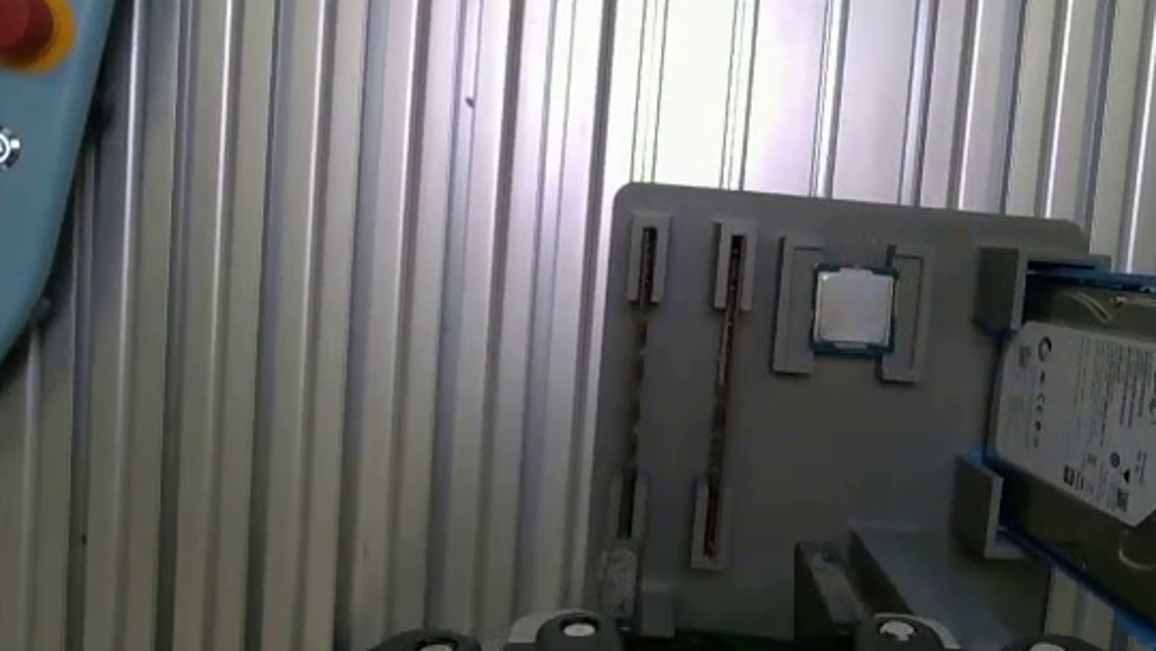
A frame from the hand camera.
**Question:** Before grasping, the arm should get the CPU into the image centre. Should the camera yaw left or right?
**Answer:** right

**Question:** If a zoomed-in crop is centered on the pendant and I want it on the CPU instead, which way do I slide the crop, right or left?
**Answer:** right

**Question:** Seen from in front of a backlit sign showing this photo, does the ram appear to the left or right of the pendant?
**Answer:** right

**Question:** Would the drive sit on the right once the photo is rotated through 180 degrees?
**Answer:** no

**Question:** Which of the pendant or the ram sits with a smaller gap to the image's upper border?
**Answer:** the pendant

**Question:** In a top-to-bottom list of what's in the photo, would the ram be placed after the pendant?
**Answer:** yes

